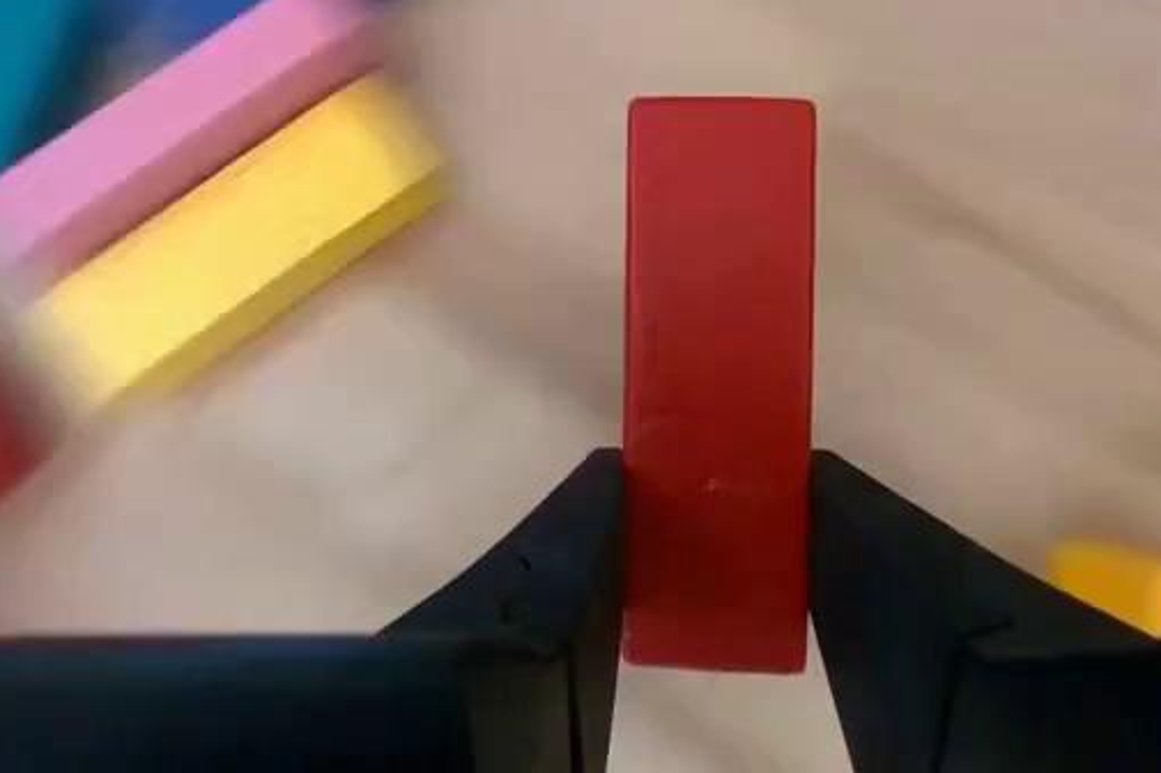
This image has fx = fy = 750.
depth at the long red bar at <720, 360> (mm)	91
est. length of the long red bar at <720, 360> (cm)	7.0
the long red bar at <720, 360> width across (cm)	2.3
